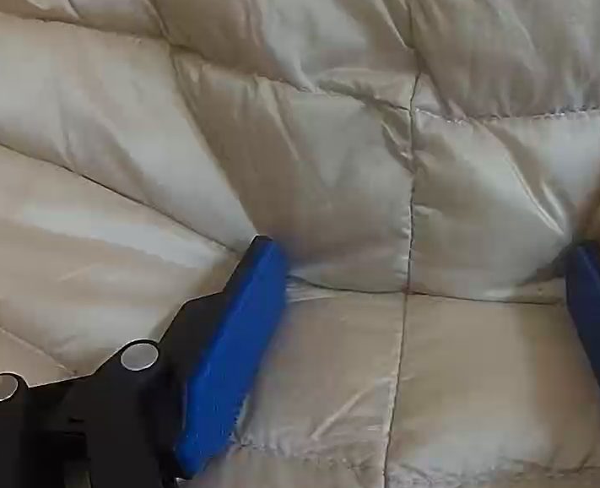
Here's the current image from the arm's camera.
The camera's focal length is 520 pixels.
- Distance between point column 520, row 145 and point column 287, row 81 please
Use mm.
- The distance of point column 520, row 145 from point column 287, row 81 is about 46 mm.
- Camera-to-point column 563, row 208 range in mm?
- Seen from the camera, point column 563, row 208 lies at a depth of 91 mm.
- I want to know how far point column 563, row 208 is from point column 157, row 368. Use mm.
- As the crow flies, point column 563, row 208 to point column 157, row 368 is 78 mm.
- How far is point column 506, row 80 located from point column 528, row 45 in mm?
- The vector from point column 506, row 80 to point column 528, row 45 has a length of 8 mm.
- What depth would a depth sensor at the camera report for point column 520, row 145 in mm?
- The distance from the camera to point column 520, row 145 is 90 mm.
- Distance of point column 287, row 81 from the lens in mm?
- Measured from the camera, point column 287, row 81 is 98 mm away.
